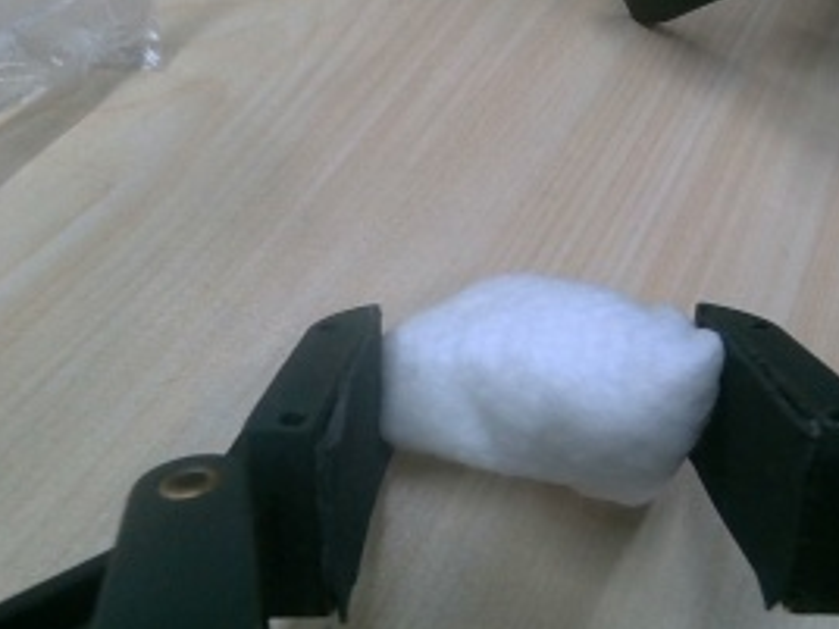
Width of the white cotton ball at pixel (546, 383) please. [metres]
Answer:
0.027 m
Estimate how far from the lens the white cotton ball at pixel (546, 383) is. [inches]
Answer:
3.2 in
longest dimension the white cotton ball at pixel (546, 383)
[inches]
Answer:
1.7 in
